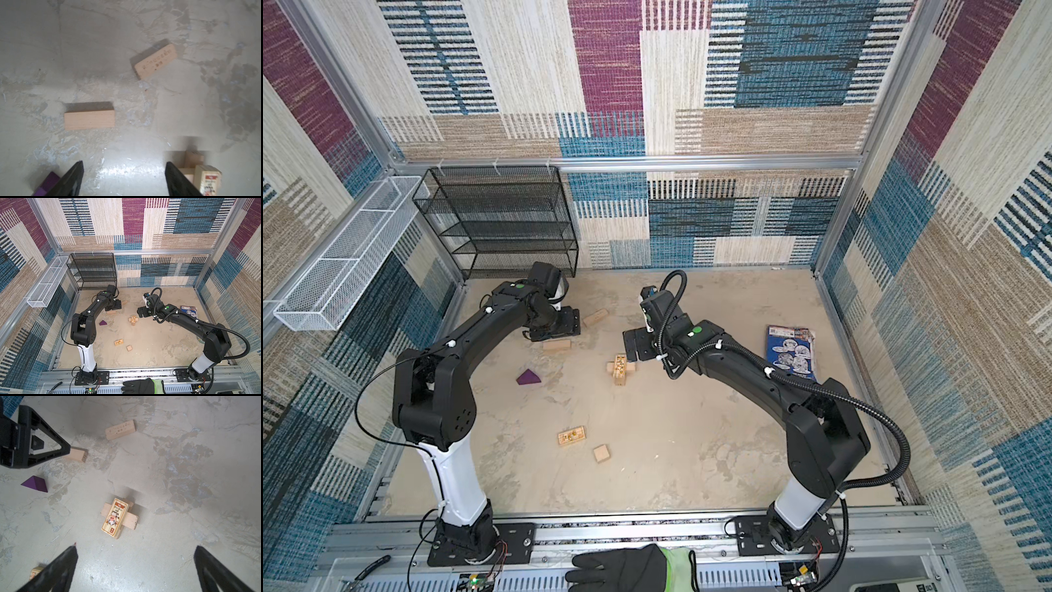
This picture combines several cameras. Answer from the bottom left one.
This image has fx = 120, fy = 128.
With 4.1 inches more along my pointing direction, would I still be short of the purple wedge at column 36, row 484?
yep
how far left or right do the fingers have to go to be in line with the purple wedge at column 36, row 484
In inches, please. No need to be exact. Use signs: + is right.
-9
